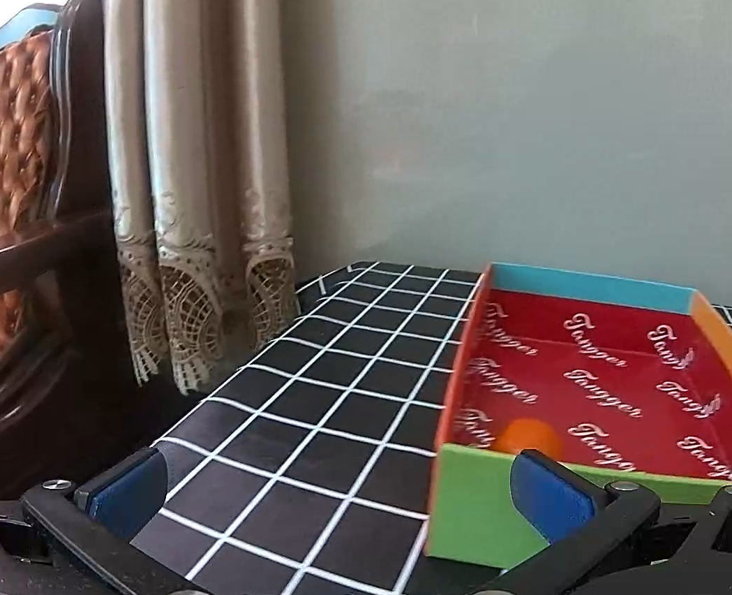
the point at (328, 138) depth value - 62.4 centimeters.
straight-line distance the point at (328, 138) to the point at (62, 367) - 45.1 centimeters.
more remote of the point at (418, 304) and the point at (224, 184) - The point at (224, 184).
